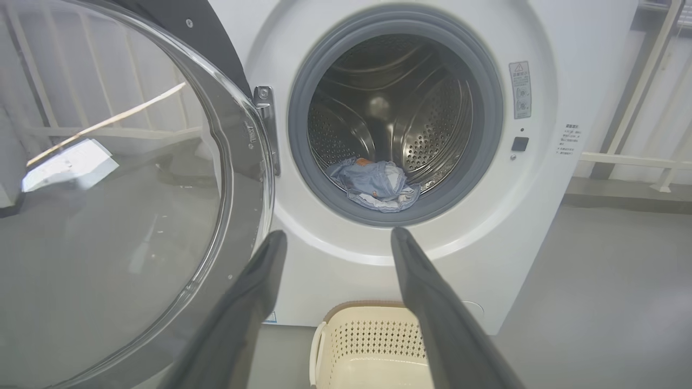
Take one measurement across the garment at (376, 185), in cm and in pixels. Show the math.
Real size ≈ 18.3 cm
Endpoints: (333, 180), (419, 190)
Size in the image = sqrt((419 - 333)^2 + (190 - 180)^2) = 87 px
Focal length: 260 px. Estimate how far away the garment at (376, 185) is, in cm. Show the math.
Depth = focal length * real size / size in the image = 260 * 18.3 / 87 = 54.7 cm
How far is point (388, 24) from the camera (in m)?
0.350
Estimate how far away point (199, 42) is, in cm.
26.5
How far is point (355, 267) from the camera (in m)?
0.533
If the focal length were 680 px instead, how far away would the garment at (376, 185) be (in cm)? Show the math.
Depth = focal length * real size / size in the image = 680 * 18.3 / 87 = 143.0 cm
